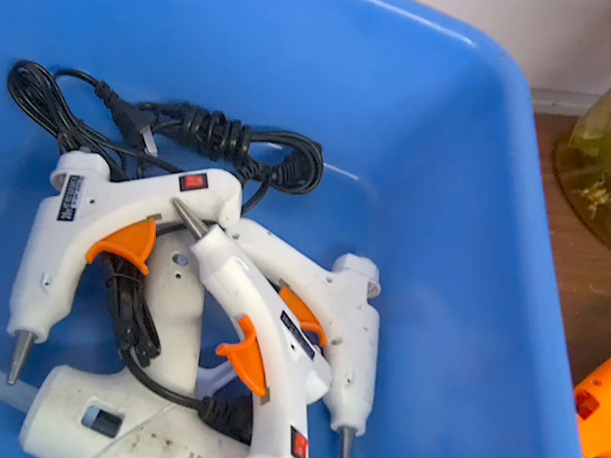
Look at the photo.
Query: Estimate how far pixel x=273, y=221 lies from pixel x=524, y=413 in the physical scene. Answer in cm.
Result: The distance of pixel x=524, y=413 from pixel x=273, y=221 is about 18.5 centimetres.
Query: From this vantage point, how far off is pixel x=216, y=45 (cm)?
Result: The range from the camera to pixel x=216, y=45 is 35.4 centimetres.
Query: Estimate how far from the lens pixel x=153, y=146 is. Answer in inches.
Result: The distance from the camera to pixel x=153, y=146 is 13.6 inches.
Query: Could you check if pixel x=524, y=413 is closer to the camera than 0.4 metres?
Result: Yes.
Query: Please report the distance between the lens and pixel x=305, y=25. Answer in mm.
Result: The estimated depth of pixel x=305, y=25 from the camera is 343 millimetres.
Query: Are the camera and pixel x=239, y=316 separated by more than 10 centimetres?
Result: Yes.
